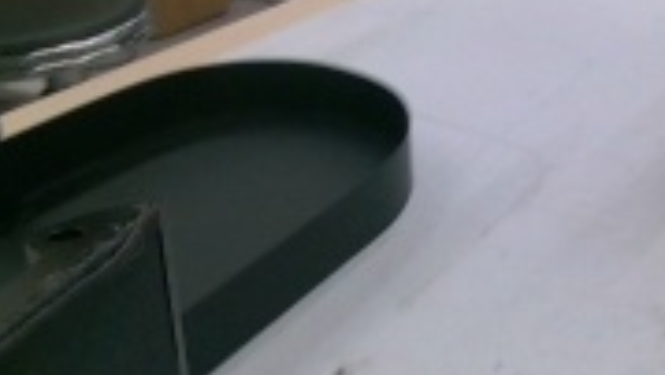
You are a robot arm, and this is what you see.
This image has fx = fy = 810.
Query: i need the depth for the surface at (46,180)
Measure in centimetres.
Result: It's about 39.4 cm away.
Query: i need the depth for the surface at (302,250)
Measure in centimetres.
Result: It's about 30.3 cm away.
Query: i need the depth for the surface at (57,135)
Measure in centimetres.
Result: It's about 39.4 cm away.
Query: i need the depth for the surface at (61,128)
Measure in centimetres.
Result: It's about 39.4 cm away.
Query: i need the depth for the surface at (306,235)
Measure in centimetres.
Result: It's about 30.2 cm away.
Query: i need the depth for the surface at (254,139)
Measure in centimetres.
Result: It's about 42.2 cm away.
